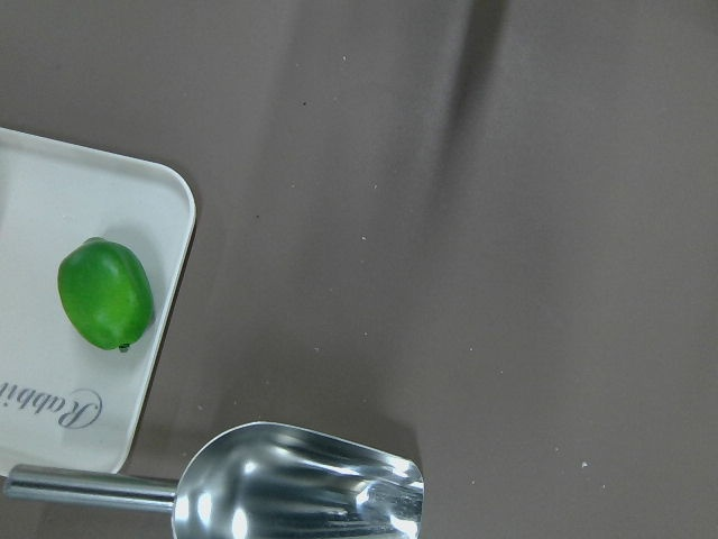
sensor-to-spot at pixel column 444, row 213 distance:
35.0 cm
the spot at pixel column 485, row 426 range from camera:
33.2 cm
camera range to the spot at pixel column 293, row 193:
35.7 cm
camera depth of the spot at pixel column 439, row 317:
34.2 cm
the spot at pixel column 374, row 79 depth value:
36.3 cm
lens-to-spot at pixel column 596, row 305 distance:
33.8 cm
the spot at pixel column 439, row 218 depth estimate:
35.0 cm
